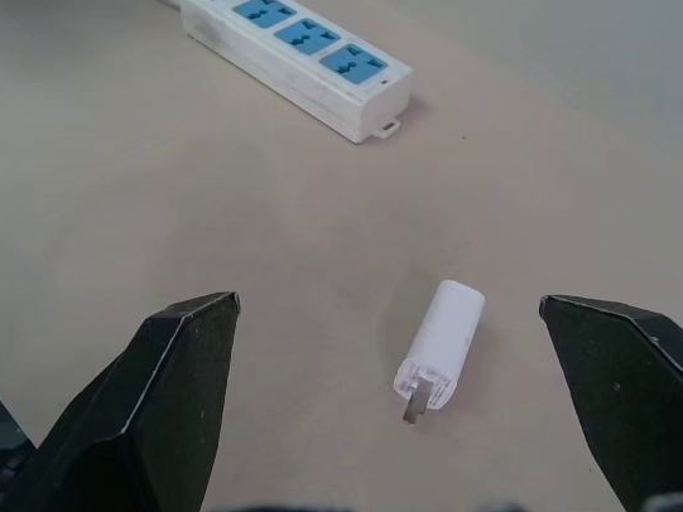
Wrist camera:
### Is distance camera to the point at (x=164, y=231) smaller than 23 inches? (yes/no)
Yes.

### What is the distance between the camera and the point at (x=587, y=344)?
3.4 inches.

### Tell me the distance between the camera and the point at (x=309, y=399).
8.7 inches.

### Give the depth of the point at (x=391, y=91) relative to the camera.
12.2 inches.

